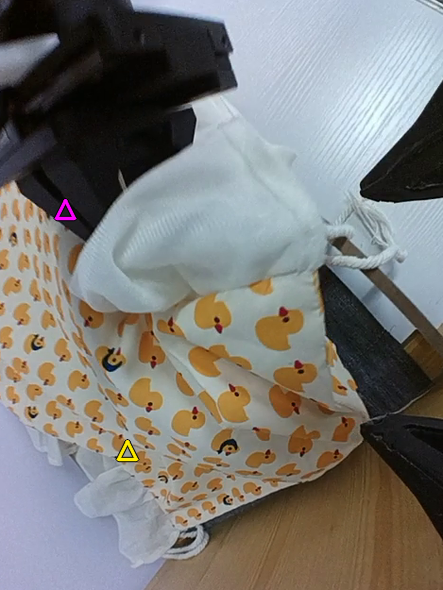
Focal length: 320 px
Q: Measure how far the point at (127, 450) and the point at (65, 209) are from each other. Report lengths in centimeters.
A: 22.5 cm
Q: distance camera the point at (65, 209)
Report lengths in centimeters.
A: 10.3 cm
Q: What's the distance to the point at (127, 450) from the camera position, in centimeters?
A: 25.1 cm
